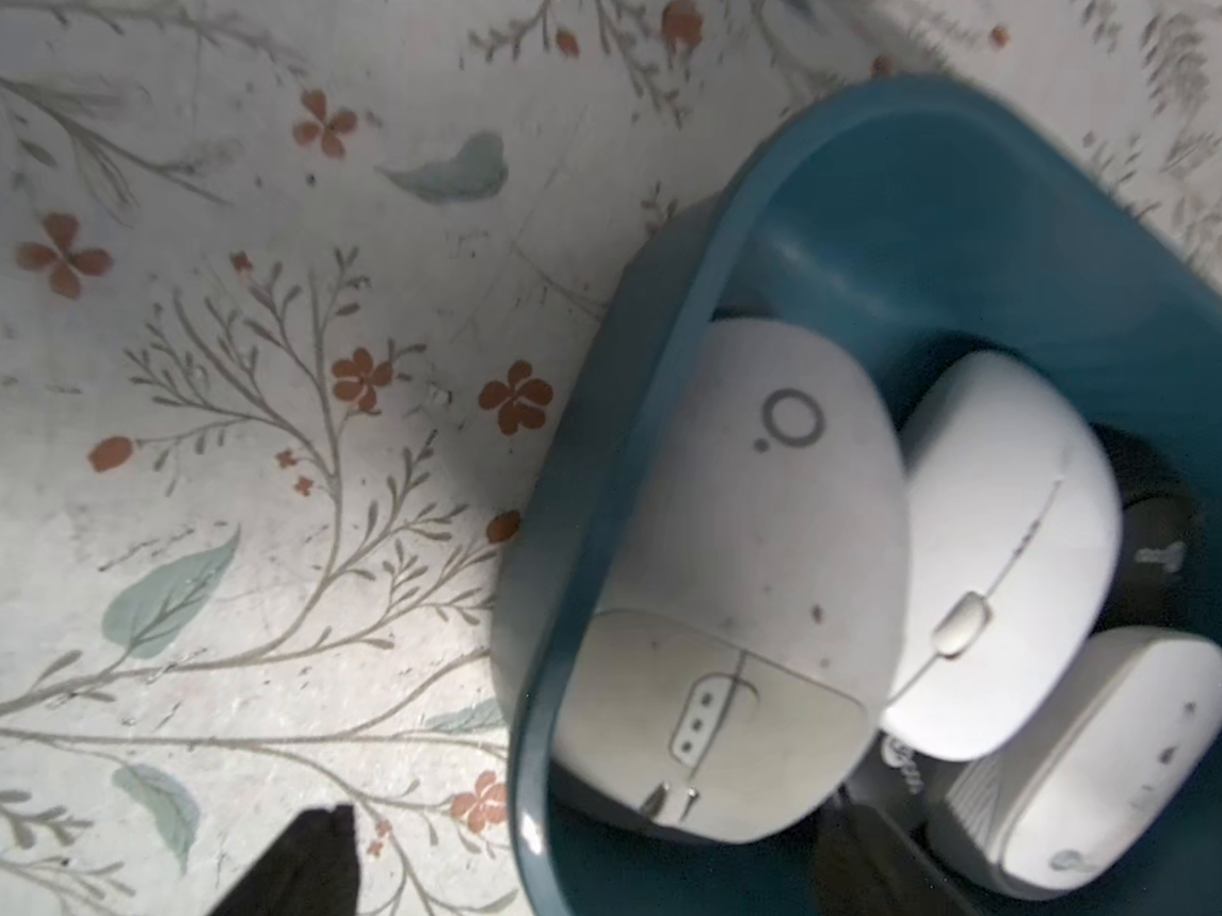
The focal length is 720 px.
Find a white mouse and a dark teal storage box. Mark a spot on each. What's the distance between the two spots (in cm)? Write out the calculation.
White mouse: at (738, 657), depth ≈ 12.2 cm
Dark teal storage box: at (909, 226), depth ≈ 16.7 cm
Offset across the image ≈ 9.5 cm
Depth offset = 16.7 − 12.2 = 4.5 cm
Distance = √(offset across the image² + depth offset²) = √(9.5² + 4.5²) = 10.5 cm
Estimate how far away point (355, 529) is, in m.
0.162
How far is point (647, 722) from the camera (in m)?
0.129
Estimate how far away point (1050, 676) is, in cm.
16.8
